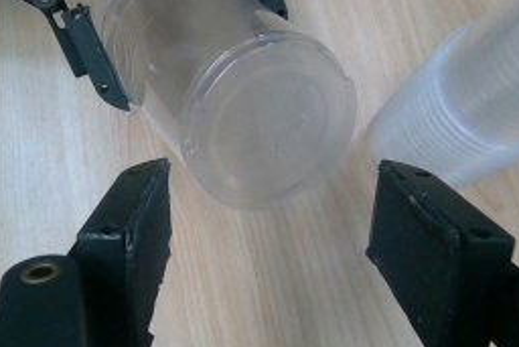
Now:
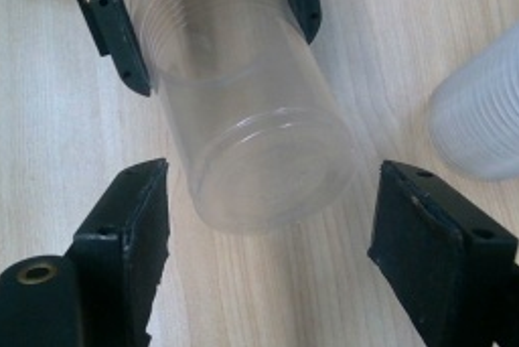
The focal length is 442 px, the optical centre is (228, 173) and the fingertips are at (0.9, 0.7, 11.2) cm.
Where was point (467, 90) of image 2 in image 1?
[395, 119]
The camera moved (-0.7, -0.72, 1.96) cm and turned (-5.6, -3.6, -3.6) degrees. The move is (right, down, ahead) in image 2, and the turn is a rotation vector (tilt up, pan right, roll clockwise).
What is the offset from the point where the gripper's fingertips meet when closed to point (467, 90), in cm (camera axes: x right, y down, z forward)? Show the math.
Same point in image 1: (395, 119)
Lens distortion: small
With the camera's turn undone = (395, 119) rotated by (5.6, 3.6, 3.6) degrees = (435, 84)
Shift in x = 435 - 467 = -32 px
Pixels from centre = 435 - 228 = 207 px
Depth = (focal length * move right - pixels from centre * move ahead) / shift = (442 * (-0.7) - 207 * 1.96) / (-32) = (-309.4 - 405.72) / (-32) = -715.12 / (-32) = 22.3 cm
Right of the camera ≈ 12.2 cm
Down from the camera ≈ -4.3 cm
From the fingertips = (right, down, depth) - fingertips = (12.2, -4.3, 22.3) - (0.9, 0.7, 11.2) = (11.3, -5.0, 11.1) cm
Between the fingers? no
